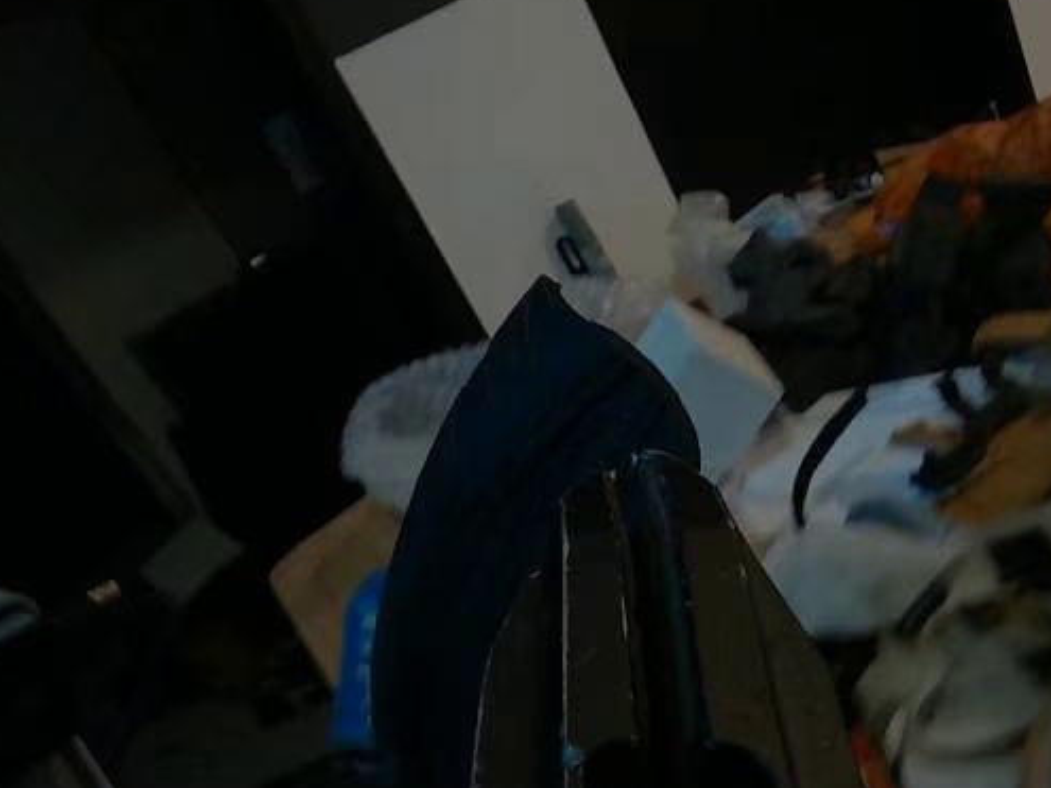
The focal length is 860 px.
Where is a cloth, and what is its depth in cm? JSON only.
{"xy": [489, 485], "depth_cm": 12.1}
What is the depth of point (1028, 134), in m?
0.570
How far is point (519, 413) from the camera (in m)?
0.123
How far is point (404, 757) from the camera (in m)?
0.127
